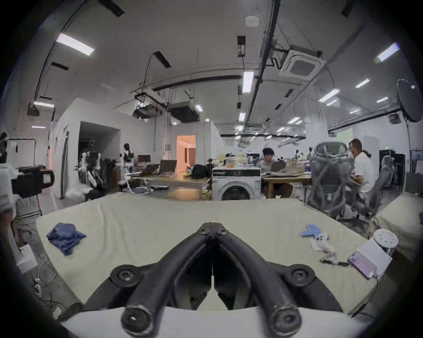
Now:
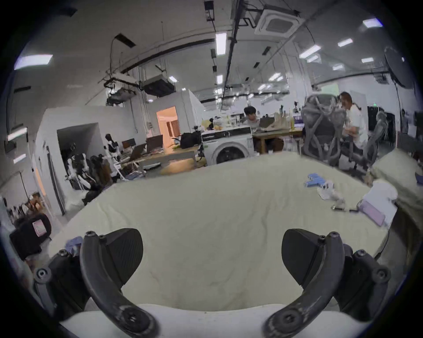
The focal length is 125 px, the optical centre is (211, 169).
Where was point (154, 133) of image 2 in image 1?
[170, 156]
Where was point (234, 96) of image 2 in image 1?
[253, 135]
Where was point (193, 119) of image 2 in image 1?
[210, 150]
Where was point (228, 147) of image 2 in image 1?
[236, 185]
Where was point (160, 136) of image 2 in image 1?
[175, 161]
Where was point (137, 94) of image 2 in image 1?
[163, 114]
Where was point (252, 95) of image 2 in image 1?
[270, 136]
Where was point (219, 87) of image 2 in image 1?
[240, 124]
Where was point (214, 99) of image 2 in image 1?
[234, 135]
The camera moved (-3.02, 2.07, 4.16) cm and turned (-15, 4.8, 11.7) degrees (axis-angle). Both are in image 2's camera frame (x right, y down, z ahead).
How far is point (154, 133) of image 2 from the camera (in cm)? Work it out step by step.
Same point in image 1: (170, 156)
Lens distortion: too large to triangulate
Depth by eye ≈ 603.2 cm
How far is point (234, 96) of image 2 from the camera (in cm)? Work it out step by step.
Same point in image 1: (253, 135)
Lens distortion: too large to triangulate
Depth by eye ≈ 757.7 cm
